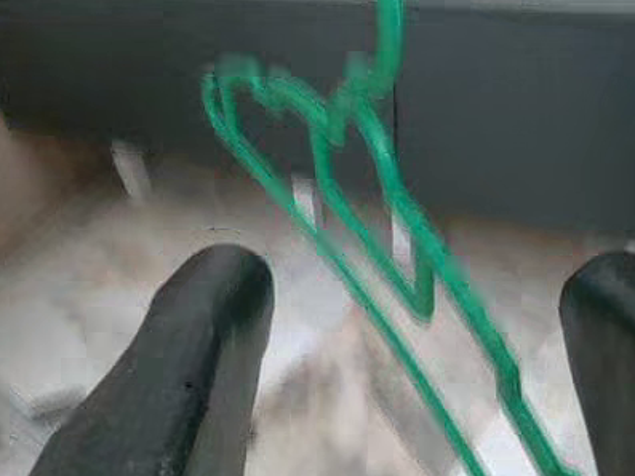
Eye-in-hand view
Need depth of the spot at (394,403) from the camera. Roughly is fine.
Answer:
916 mm
Checking: how far is the spot at (187,387) from the spot at (203,384)? Roughly is fine.
Answer:
2 mm
How far is the spot at (315,382) from where the picture was taken? Roughly is fine.
Answer:
956 mm
Report the depth value at the spot at (203,384). Roughly is fine.
Answer:
67 mm
Which is nearest the camera out of the spot at (607,318) and the spot at (349,462)?
Answer:
The spot at (607,318)
Roughly how far is the spot at (349,430) from the spot at (349,462) in the actual scene? Roughly is fine.
Answer:
49 mm
At what distance from the camera does the spot at (349,430) appear? Roughly is fine.
Answer:
892 mm
